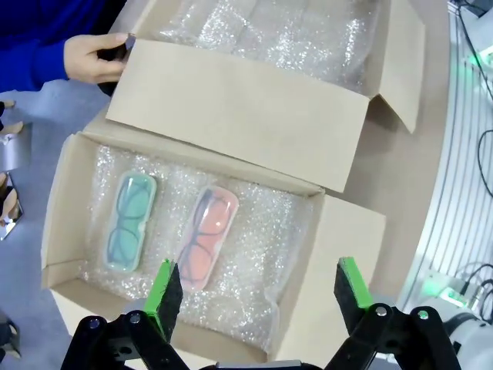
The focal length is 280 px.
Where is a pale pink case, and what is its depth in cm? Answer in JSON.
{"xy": [206, 234], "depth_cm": 42.2}
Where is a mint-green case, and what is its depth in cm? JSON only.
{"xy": [129, 221], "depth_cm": 42.8}
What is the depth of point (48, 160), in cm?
141.8
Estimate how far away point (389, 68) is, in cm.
34.0
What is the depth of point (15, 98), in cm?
148.4
